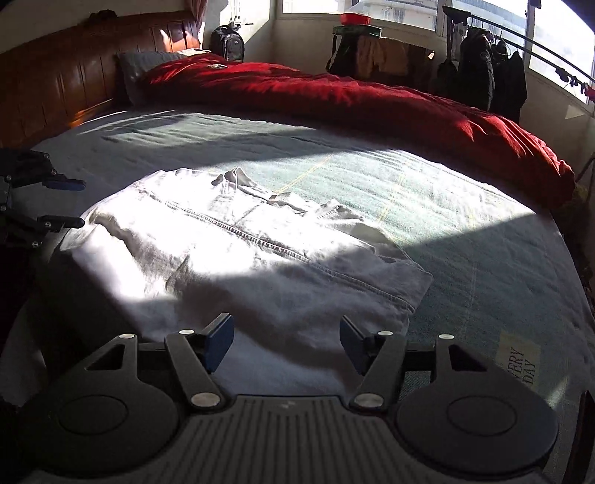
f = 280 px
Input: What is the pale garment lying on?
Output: On the bed
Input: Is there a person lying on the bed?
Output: No, nobody is lying on the bed.
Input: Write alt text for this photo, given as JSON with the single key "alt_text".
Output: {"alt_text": "A robot gripper facing a pale garment spread on a sunlit bed, with a rumpled red blanket along the far side."}
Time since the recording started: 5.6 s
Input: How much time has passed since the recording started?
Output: 5.6 s have passed since the recording started.
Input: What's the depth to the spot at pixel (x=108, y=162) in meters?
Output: 0.531
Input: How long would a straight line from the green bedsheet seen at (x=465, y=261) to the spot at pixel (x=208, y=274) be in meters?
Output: 0.326
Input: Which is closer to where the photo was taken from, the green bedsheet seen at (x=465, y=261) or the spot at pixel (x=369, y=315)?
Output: spot at pixel (x=369, y=315)
